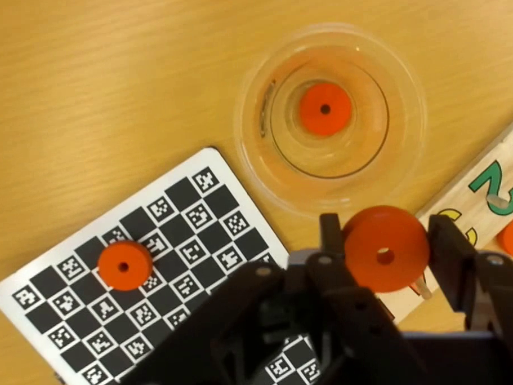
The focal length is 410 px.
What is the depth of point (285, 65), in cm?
29.7
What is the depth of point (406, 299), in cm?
32.8
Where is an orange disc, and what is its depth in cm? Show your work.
Position in the image: (386, 235)
Edges: (385, 293), (387, 206)
Size in the image = √((387 − 385)² + (293 − 206)²) = 87 px
Actual size ≈ 3.6 cm
Depth = focal length × actual size / size in the image = 410 × 3.6 / 87 = 17.0 cm
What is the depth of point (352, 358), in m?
0.082
